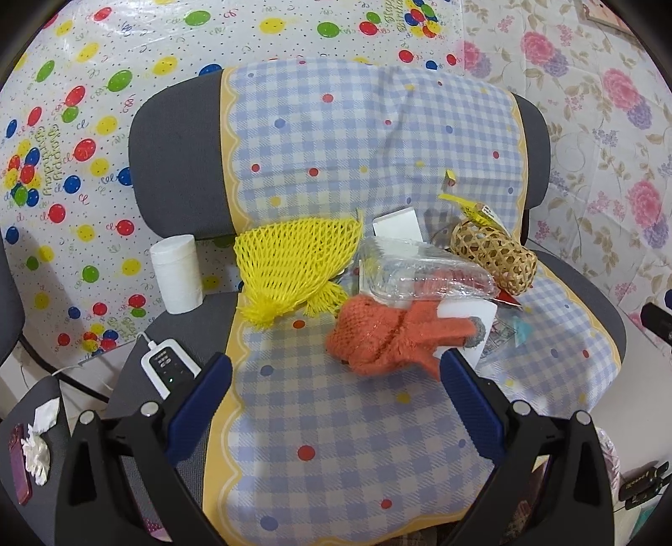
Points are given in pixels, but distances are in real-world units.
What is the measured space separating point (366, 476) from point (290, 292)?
0.664ft

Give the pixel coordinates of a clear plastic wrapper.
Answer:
(420,275)

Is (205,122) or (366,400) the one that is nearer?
(366,400)

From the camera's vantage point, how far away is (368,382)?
24.8 cm

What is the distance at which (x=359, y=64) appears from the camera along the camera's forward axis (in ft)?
0.94

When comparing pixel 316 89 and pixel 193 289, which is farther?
pixel 193 289

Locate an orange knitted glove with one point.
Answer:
(387, 336)

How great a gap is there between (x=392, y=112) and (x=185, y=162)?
0.32 metres

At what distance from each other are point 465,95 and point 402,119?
0.546 ft

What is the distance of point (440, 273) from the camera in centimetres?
23.9

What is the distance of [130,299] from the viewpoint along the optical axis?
47.4 cm

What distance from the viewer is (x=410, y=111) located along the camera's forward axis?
0.34m

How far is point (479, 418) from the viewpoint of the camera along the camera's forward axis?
6.9cm

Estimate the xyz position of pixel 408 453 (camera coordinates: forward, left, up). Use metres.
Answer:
(0.184, -0.063, -0.148)

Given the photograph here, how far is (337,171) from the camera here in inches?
13.57

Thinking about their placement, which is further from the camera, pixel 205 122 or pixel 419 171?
pixel 419 171

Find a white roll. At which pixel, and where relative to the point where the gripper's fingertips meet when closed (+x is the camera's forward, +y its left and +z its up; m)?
(177,279), offset (0.193, 0.228, 0.040)

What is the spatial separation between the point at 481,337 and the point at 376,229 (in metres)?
0.27

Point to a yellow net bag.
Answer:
(294, 263)

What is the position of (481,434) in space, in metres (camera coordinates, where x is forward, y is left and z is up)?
(0.066, -0.049, -0.051)

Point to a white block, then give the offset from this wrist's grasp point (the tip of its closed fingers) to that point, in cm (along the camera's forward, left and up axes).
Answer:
(484,308), offset (8.9, -14.4, 1.0)

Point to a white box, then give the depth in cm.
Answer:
(397, 225), 43.0 cm

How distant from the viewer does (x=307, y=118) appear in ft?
1.02
